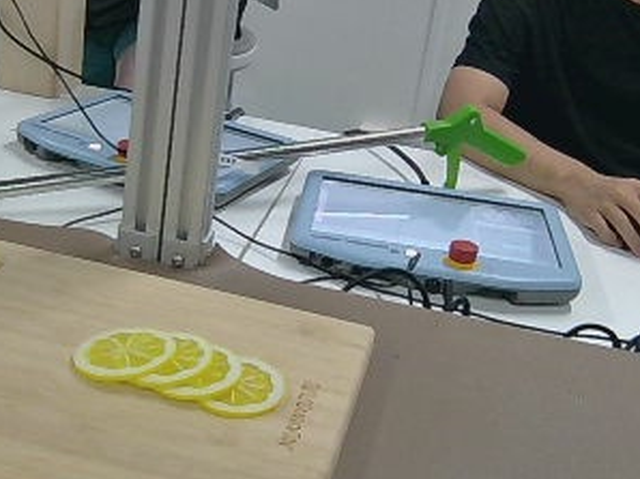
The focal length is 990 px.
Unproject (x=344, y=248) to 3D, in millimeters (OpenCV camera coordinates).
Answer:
(25, 9, 1006)

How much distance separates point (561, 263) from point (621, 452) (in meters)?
0.449

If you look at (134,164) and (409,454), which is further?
(134,164)

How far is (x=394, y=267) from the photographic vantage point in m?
0.975

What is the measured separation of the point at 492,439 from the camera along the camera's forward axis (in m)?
0.607

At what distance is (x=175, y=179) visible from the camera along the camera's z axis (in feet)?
2.319

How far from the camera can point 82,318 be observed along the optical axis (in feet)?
2.054

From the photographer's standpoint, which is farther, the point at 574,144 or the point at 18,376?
the point at 574,144

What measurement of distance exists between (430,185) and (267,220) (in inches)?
8.36

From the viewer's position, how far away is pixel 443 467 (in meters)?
0.573

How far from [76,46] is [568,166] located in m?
0.708

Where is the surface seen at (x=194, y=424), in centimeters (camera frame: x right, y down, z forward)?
(-6.9, 10.1, 54.6)

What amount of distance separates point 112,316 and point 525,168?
787mm

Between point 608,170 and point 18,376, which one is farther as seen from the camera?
point 608,170

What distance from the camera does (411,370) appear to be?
2.173 feet

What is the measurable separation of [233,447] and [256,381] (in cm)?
6.1

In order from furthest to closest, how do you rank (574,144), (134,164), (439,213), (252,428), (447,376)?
(574,144) > (439,213) > (134,164) > (447,376) > (252,428)

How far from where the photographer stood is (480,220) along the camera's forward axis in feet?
3.682

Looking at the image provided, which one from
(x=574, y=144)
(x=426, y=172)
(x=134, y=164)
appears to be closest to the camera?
(x=134, y=164)

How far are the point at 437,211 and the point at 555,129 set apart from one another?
503 millimetres

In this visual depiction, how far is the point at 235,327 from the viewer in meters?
0.646

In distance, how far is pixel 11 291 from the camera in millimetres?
646

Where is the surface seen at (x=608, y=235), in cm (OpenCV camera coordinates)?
(34.4, -0.5, 119.3)
